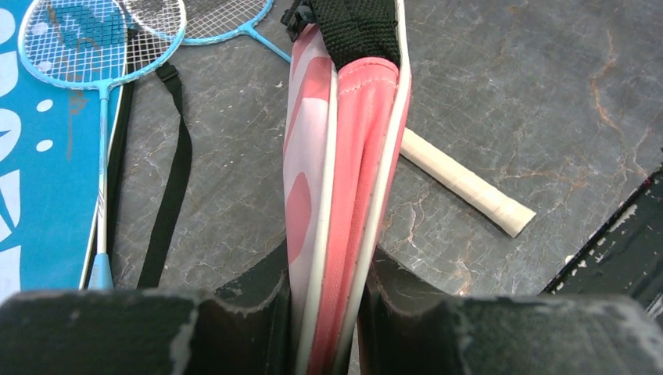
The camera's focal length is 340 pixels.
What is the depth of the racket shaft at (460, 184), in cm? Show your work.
Real span ≈ 2.5 cm
Edge pixels: (455, 193), (470, 171)
Span in pixels = √((470 − 455)² + (193 − 171)²) = 27 px
Distance from the camera = focal length × real span / span in pixels = 340 × 2.5 / 27 = 31.5 cm
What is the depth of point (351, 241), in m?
0.089
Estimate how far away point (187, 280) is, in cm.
30.4
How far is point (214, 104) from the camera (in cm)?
39.7
